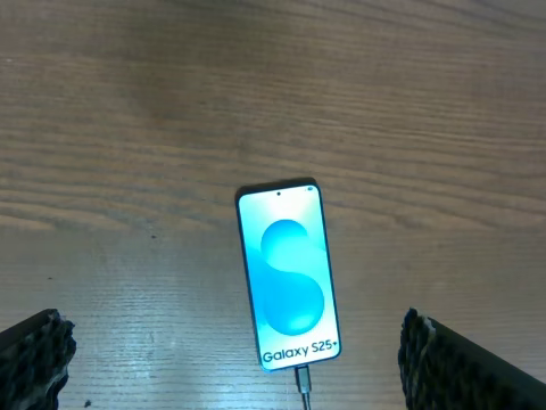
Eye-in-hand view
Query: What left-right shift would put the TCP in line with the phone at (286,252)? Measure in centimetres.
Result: right 4.0 cm
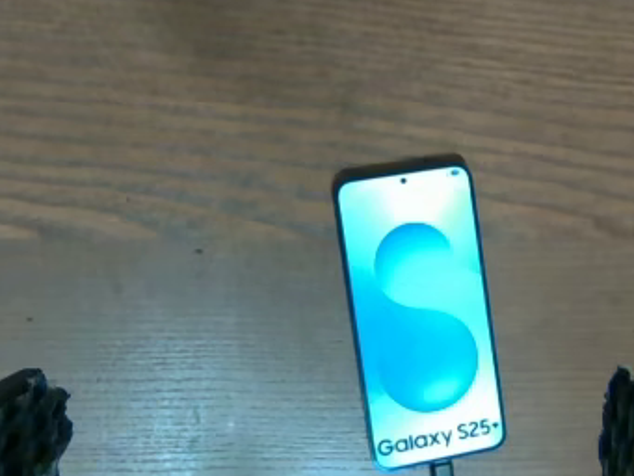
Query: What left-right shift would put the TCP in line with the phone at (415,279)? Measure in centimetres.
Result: right 4.0 cm
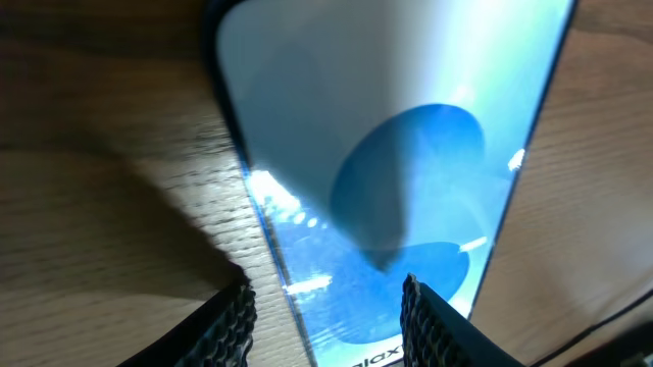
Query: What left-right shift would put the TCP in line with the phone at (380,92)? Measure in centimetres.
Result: right 1.1 cm
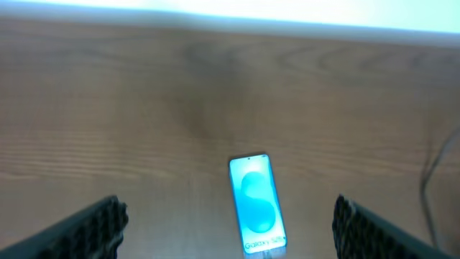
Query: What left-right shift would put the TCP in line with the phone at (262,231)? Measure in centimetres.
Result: right 5.1 cm
